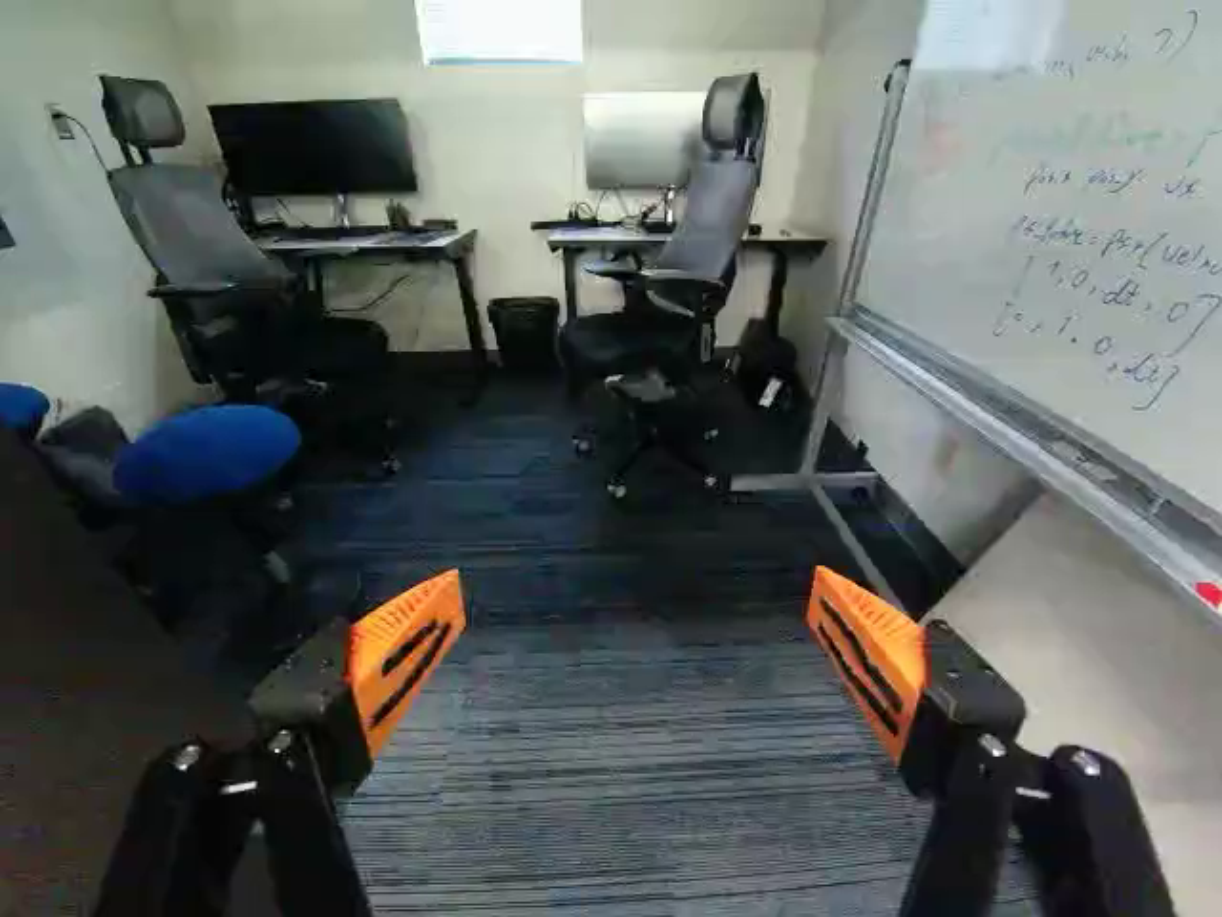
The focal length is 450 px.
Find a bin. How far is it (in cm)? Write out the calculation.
Position in the image: (522, 333)
Opposite edges: (523, 297), (523, 375)
Size in the image = 375 - 297 = 78 px
True size ~ 42.0 cm
Depth = focal length * true size / size in the image = 450 * 42.0 / 78 = 242.3 cm
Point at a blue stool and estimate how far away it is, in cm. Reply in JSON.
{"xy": [205, 451], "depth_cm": 85.8}
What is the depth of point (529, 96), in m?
2.053
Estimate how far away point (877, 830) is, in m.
0.853
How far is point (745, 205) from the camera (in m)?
1.350
